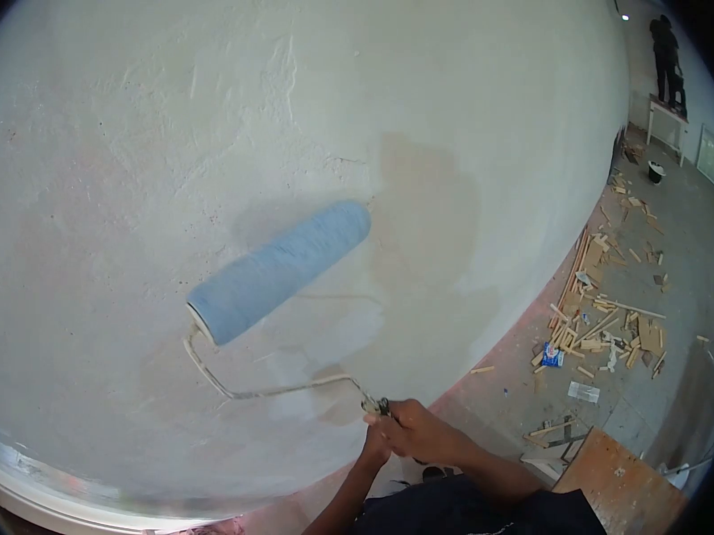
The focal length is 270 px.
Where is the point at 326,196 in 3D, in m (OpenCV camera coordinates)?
(-0.038, -0.090, 0.336)

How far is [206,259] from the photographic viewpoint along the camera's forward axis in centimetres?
28.3

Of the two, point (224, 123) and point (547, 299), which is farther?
point (547, 299)

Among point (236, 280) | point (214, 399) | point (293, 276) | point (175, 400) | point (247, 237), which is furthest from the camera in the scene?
point (214, 399)

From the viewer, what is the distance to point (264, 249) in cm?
23.2

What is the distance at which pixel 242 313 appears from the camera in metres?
0.204

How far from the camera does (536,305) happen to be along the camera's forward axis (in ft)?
4.809

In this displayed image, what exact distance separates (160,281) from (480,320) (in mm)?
1036

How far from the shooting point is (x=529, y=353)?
1316 mm

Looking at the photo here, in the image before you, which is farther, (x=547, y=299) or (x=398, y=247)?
(x=547, y=299)

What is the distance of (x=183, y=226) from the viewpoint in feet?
0.814

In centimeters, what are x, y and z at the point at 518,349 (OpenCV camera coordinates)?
(95.1, 47.4, 134.3)

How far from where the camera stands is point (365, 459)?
417 millimetres

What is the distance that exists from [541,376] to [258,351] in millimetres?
1553

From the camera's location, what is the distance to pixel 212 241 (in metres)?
0.277

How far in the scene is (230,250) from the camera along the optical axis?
0.296 meters

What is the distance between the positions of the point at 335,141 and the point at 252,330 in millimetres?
289

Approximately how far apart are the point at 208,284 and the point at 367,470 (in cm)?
45.3

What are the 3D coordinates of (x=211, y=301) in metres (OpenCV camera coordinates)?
(-0.109, 0.026, 0.184)

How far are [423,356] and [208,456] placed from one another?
68.8cm

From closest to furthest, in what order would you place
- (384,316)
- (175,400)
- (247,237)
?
(247,237) → (175,400) → (384,316)

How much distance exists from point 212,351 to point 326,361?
0.748 ft

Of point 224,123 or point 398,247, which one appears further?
point 398,247
